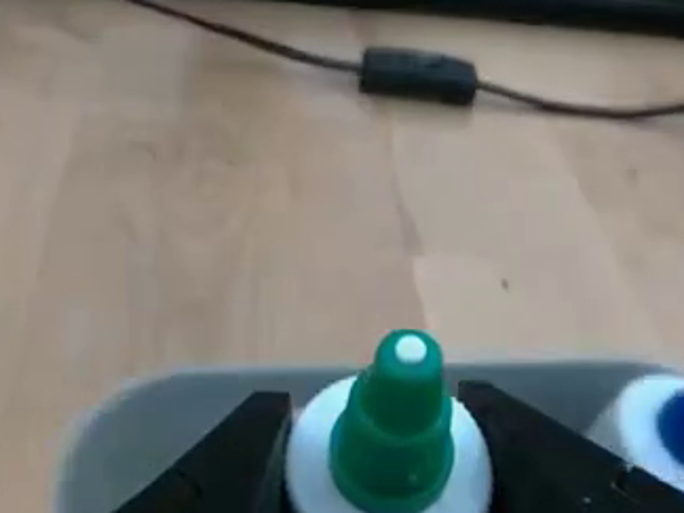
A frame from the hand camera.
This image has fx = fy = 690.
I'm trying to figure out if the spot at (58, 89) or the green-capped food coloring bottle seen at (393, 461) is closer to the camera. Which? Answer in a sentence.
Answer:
Comparing how far the spot at (58, 89) and the green-capped food coloring bottle seen at (393, 461) are from the camera, the nearer is the green-capped food coloring bottle seen at (393, 461).
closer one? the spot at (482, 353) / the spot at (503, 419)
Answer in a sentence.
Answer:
In this photo, of the spot at (482, 353) and the spot at (503, 419), the one closer to the camera is the spot at (503, 419).
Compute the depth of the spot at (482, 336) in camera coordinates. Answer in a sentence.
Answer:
Relative to the camera, the spot at (482, 336) sits at a depth of 25.4 cm.
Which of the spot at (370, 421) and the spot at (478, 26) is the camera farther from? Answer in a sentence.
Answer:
Comparing the spot at (478, 26) and the spot at (370, 421), the more distant object is the spot at (478, 26).
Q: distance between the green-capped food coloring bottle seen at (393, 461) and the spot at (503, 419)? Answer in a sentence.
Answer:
The 3D distance between the green-capped food coloring bottle seen at (393, 461) and the spot at (503, 419) comes to 2.1 cm.
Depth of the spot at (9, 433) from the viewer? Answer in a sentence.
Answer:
In camera coordinates, the spot at (9, 433) has a depth of 19.7 cm.
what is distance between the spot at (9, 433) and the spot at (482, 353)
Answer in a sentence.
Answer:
distance from the spot at (9, 433) to the spot at (482, 353) is roughly 15.9 cm
